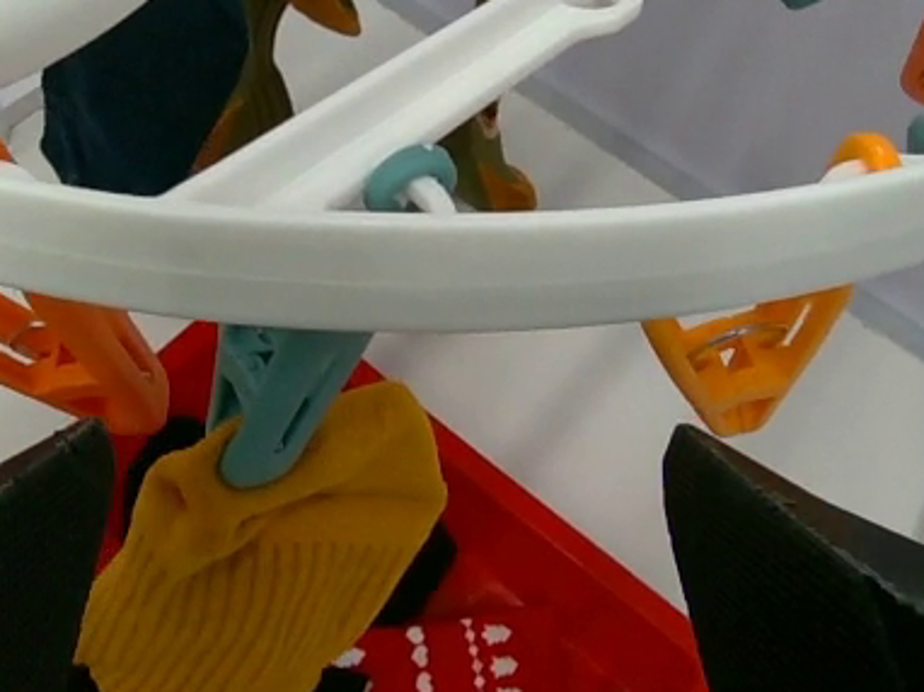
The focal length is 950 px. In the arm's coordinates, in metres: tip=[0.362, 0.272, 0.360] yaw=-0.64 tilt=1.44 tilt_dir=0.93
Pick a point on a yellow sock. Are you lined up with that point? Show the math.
Yellow sock: at (235, 591)
Going straight down, the gripper lands at: (385, 432)
Error right in the image ~ -0.028 m
Error up in the image ~ -0.010 m
Image right, in the arm's axes = (cos(yaw), sin(yaw)) = (cos(-0.64), sin(-0.64)) = (0.802, -0.597)
Image up, in the arm's axes = (-sin(yaw), cos(yaw)) = (0.597, 0.802)
Move = error right * image right + error up * image up = -0.028 * (0.802, -0.597) + (-0.010) * (0.597, 0.802) = (-0.028, 0.009) m
Goal = tip + move = (0.362, 0.272) + (-0.028, 0.009) = (0.334, 0.281) m
Distance to move = sqrt((-0.028)**2 + 0.009**2) = 0.029 m
Lined up (within 0.02 m)? 0.029 >= 0.02, so no
